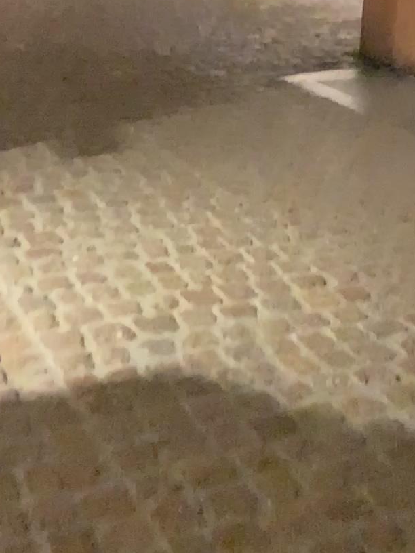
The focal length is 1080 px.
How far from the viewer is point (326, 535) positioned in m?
2.09

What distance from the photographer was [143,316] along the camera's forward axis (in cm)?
291

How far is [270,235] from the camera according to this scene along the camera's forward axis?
347 centimetres

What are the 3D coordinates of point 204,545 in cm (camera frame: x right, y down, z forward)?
(-1, 50, 205)

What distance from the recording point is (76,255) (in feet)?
10.6

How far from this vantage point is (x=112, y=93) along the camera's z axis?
4887 millimetres

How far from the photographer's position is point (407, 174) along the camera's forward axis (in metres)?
4.06

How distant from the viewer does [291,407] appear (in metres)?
2.52

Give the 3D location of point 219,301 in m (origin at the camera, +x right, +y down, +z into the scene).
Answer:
(0.03, 0.07, 3.01)

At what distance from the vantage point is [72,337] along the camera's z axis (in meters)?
2.78

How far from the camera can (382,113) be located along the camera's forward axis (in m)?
4.84
